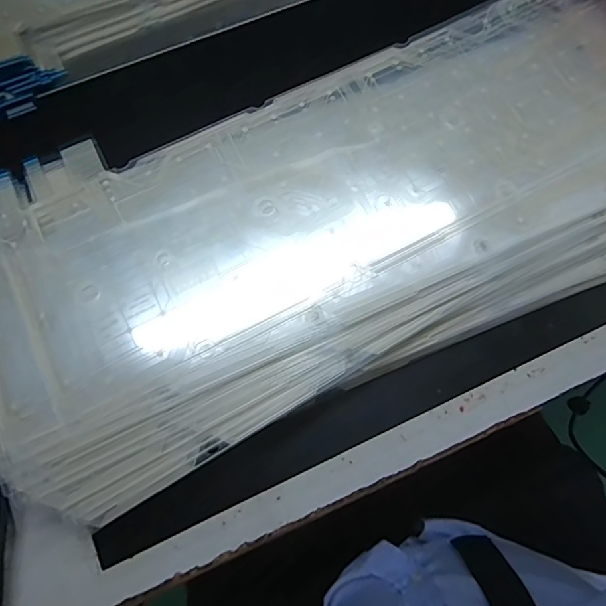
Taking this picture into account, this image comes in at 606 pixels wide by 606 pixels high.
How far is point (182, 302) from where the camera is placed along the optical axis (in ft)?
0.859

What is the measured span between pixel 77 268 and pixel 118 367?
0.198 ft

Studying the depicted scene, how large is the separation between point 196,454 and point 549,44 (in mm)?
324

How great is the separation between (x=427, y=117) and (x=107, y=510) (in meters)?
0.283

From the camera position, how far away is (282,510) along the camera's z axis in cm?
29.4

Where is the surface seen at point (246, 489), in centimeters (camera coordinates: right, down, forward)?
(-3.3, 10.8, 29.6)

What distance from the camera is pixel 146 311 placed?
0.854 feet

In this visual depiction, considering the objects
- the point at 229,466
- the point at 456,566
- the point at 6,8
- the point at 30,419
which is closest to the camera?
the point at 30,419

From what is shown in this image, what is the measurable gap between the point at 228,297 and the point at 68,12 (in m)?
0.259

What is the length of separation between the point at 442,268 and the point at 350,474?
0.439 feet

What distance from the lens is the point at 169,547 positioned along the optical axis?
11.53 inches

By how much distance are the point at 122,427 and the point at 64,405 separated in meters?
0.032

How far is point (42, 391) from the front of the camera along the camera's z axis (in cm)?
25.8

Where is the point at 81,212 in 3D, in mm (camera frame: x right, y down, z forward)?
(-126, -53, 274)

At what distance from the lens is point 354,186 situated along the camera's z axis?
272mm

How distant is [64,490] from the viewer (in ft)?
0.852

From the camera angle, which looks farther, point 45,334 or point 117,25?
point 117,25

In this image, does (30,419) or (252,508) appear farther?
(252,508)

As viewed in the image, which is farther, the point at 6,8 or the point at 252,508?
the point at 6,8

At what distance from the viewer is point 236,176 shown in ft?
0.898

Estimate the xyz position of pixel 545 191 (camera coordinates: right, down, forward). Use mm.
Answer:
(141, -65, 269)

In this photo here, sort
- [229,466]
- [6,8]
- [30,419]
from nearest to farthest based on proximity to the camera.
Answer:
1. [30,419]
2. [229,466]
3. [6,8]

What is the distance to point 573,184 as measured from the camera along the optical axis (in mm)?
269
